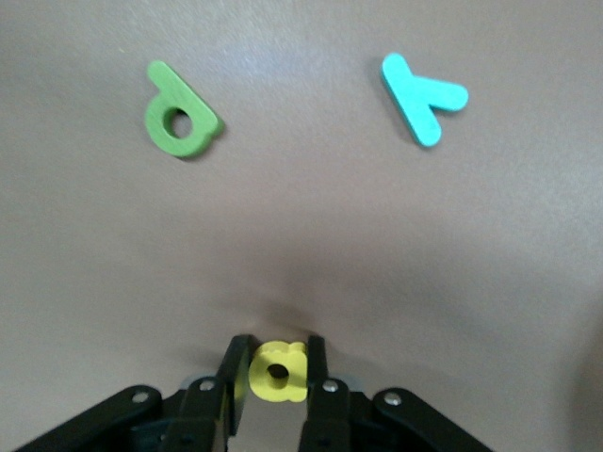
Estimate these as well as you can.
**What distance separates the yellow letter at (x=279, y=371) from the point at (x=341, y=411)? Round it.**
6 centimetres

**Tell me how far into the scene the yellow letter at (x=279, y=371) sits, measured from the camera. Round it.**
16 centimetres

**Is the point at (x=341, y=411) or is the point at (x=392, y=47) the farther one from the camera?**
The point at (x=392, y=47)

**Is the point at (x=96, y=19) out past 33 centimetres from the camera?**
No

**i need the depth for the point at (x=4, y=155)
Round it.**
15 centimetres

**Is the separation between the point at (x=182, y=292) and the camera under 30 centimetres?**
Yes

**Tell me if the point at (x=179, y=89) is beyond 8 centimetres from the camera.**
Yes

**Give me the depth of the point at (x=251, y=99). Round it.**
14 centimetres

